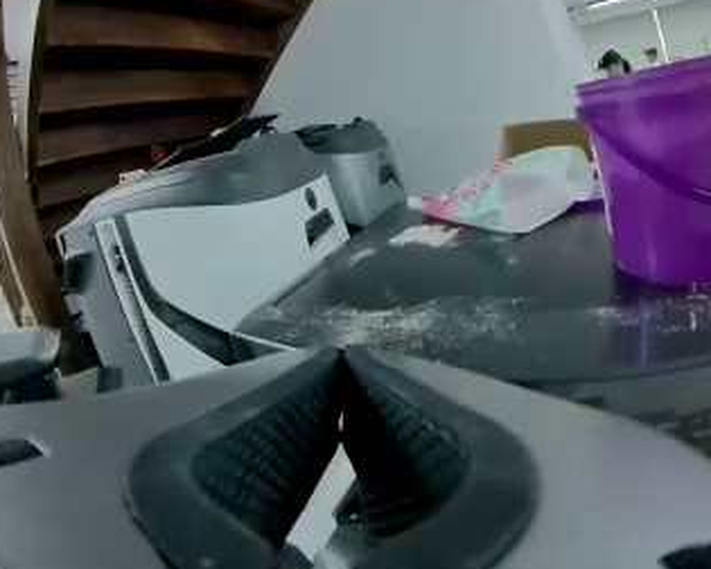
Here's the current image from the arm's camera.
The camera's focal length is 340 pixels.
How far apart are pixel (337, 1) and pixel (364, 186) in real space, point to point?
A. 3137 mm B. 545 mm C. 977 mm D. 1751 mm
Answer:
C
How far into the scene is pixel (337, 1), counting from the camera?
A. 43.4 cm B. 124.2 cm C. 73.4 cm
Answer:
B
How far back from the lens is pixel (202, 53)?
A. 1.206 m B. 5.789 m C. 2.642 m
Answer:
A
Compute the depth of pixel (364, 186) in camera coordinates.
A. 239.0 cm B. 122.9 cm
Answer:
B
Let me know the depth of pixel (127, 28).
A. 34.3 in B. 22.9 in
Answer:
A
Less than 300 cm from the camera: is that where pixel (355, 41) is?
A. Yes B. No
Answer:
A
